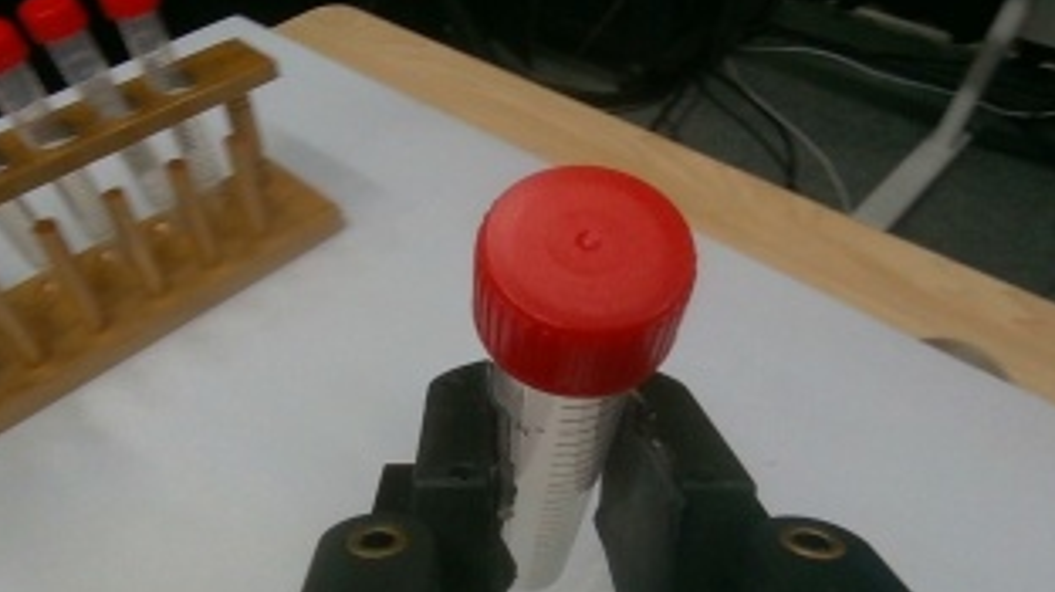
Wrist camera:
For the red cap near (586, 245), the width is 2 centimeters.
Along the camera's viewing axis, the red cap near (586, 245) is 6 centimeters out.
